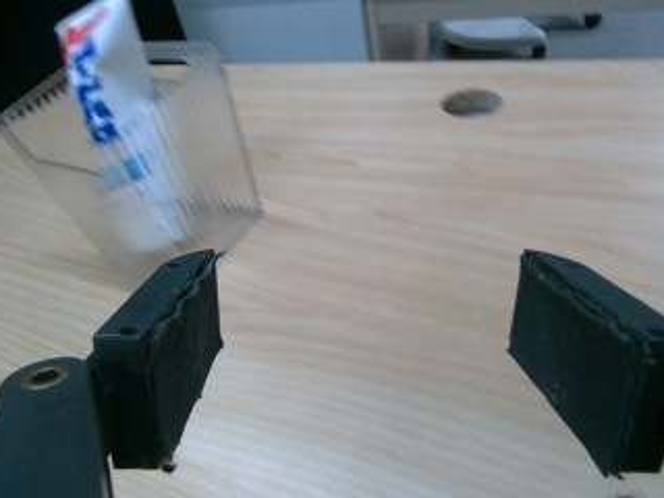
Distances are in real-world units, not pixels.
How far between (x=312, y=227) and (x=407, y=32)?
5.295ft

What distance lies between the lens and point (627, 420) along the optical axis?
0.224ft

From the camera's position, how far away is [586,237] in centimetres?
25.0

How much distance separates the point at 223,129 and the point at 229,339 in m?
0.123

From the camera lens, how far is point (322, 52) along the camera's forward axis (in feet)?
4.788

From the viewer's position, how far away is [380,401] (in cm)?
20.2

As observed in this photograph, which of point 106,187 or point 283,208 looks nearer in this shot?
point 106,187

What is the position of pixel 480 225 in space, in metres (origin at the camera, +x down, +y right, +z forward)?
(-0.014, 0.089, 0.273)

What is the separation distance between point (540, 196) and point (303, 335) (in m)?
0.171

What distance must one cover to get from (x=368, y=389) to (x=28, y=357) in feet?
0.664

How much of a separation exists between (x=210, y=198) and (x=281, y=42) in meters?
1.354

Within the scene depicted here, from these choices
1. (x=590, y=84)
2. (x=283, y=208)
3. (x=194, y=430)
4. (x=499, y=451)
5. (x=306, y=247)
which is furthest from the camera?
(x=590, y=84)

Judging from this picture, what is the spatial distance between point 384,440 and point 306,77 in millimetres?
406

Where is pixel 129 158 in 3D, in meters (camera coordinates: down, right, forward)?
(-0.044, -0.098, 0.218)

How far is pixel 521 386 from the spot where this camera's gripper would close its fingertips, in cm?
12.3

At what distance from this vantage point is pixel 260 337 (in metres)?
0.241

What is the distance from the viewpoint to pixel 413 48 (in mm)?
1771

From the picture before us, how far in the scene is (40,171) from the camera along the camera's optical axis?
259mm

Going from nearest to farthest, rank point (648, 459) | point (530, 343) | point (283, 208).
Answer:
point (648, 459) → point (530, 343) → point (283, 208)

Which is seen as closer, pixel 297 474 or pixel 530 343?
pixel 530 343

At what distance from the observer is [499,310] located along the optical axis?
22.6 cm

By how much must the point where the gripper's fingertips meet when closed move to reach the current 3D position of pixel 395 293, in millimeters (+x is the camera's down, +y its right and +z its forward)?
(18, 27, 133)

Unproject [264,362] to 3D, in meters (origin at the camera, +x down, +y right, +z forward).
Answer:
(0.057, -0.034, 0.229)

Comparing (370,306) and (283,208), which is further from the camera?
(283,208)

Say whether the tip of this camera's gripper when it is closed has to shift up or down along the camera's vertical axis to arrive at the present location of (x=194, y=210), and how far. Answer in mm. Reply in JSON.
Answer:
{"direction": "up", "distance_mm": 29}

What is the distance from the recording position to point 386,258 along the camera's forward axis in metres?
0.266

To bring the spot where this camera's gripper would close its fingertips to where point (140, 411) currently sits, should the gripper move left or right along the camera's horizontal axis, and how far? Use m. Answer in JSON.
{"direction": "left", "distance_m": 0.037}
